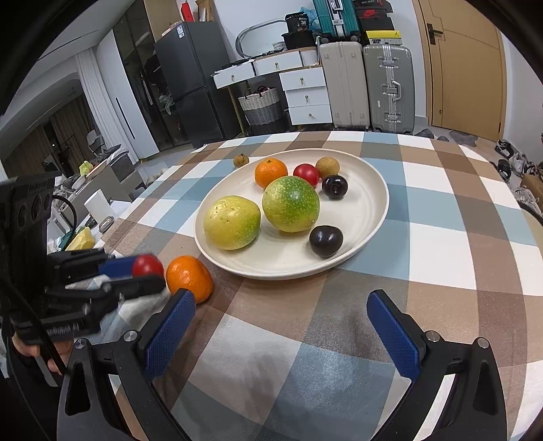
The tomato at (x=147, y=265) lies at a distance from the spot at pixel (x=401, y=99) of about 62.7 in.
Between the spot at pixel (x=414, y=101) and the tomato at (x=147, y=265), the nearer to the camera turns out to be the tomato at (x=147, y=265).
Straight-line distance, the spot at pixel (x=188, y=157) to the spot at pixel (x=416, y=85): 77.2 in.
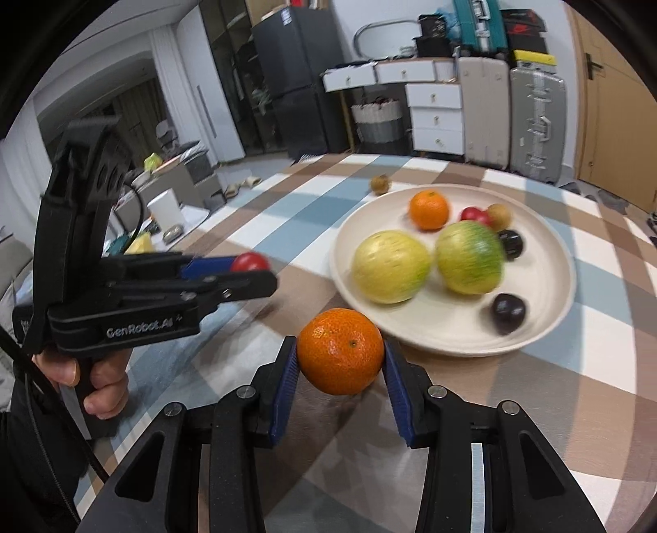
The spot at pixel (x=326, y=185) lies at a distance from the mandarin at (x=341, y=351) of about 12.5 in.
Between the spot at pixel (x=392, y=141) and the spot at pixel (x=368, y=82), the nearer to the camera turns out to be the spot at pixel (x=368, y=82).
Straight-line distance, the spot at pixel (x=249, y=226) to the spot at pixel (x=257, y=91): 93.3 in.
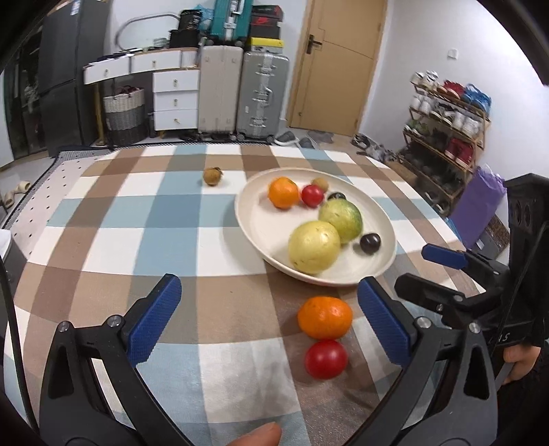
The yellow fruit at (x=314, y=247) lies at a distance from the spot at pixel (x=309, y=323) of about 2.5 in.
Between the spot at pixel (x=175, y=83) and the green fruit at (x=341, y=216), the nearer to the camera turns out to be the green fruit at (x=341, y=216).
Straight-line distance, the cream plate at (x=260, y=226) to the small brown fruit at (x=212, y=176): 4.1 in.
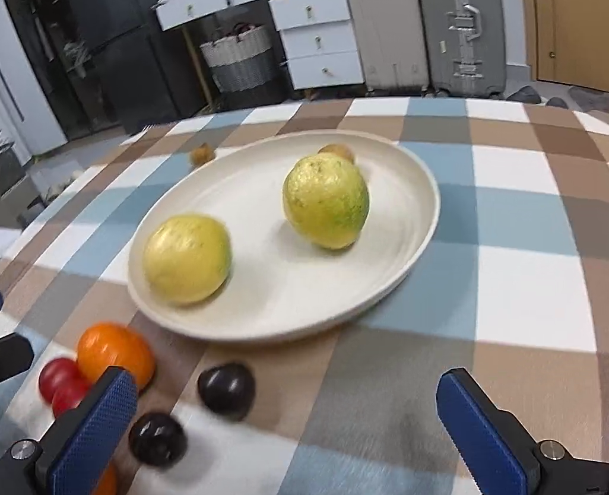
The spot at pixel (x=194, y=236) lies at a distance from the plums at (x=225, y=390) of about 3.2 in.
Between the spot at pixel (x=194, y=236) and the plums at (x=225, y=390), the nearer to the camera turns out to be the plums at (x=225, y=390).
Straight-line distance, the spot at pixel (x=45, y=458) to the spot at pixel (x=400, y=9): 64.4 in.
